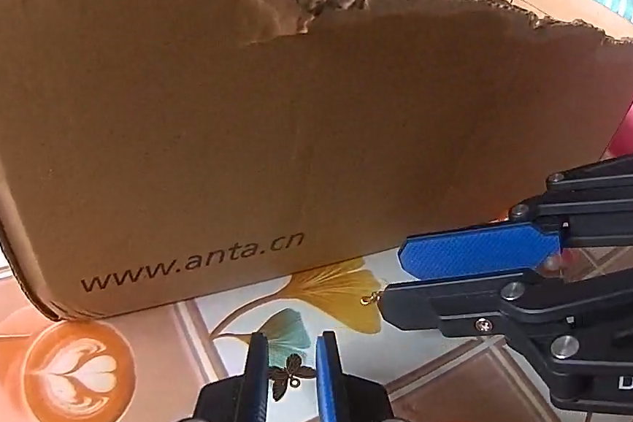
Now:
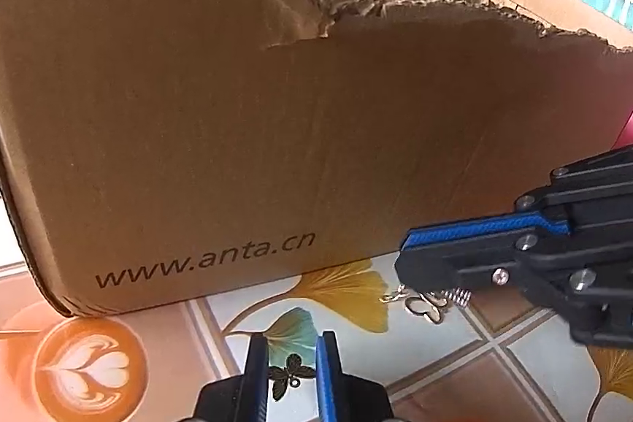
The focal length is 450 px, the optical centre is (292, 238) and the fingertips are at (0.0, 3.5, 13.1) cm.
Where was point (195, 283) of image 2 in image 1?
[182, 285]
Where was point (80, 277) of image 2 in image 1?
[65, 281]
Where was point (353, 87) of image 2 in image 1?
[336, 85]
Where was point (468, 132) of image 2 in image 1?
[461, 129]
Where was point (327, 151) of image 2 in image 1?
[312, 151]
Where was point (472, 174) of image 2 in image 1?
[467, 172]
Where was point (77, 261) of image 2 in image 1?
[61, 266]
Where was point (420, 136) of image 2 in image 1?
[411, 135]
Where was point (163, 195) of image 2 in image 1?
[141, 199]
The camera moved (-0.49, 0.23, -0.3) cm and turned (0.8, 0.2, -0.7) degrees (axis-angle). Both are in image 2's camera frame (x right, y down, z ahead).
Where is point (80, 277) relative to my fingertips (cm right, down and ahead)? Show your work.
In image 1: (65, 281)
Lens distortion: too large to triangulate
Depth ~ 13.2 cm
Right of the camera ~ -6.8 cm
Down from the camera ~ 1.2 cm
From the fingertips = (right, down, depth) - fingertips = (-6.8, 1.2, 13.2) - (0.0, 3.5, 13.1) = (-6.8, -2.3, 0.1) cm
Between the fingers? no
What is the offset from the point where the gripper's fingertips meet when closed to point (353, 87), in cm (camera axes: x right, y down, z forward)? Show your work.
In image 1: (336, 85)
Lens distortion: small
Without the rotation = (336, 85) rotated by (-0.8, -0.2, 0.7) degrees = (336, 93)
Parallax in x = 336 - 353 = -17 px
Pixels from centre = 336 - 292 = 44 px
Depth = (focal length * move right - pixels from centre * move ahead) / parallax = (450 * (-0.49) - 44 * (-0.3)) / (-17) = (-220.5 - (-13.2)) / (-17) = -207.3 / (-17) = 12.2 cm
Right of the camera ~ 1.7 cm
Down from the camera ~ -4.3 cm
From the fingertips = (right, down, depth) - fingertips = (1.7, -4.3, 12.2) - (0.0, 3.5, 13.1) = (1.7, -7.8, -0.9) cm
Between the fingers? no
